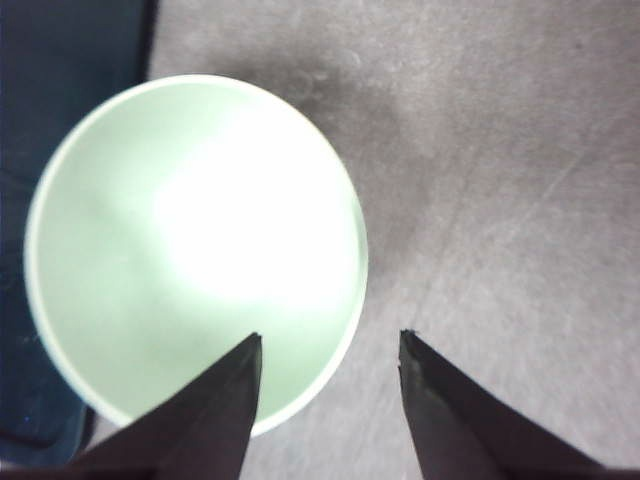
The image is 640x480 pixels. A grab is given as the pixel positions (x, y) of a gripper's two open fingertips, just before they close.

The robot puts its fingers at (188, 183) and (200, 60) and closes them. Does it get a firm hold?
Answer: Yes

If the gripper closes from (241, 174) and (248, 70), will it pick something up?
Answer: Yes

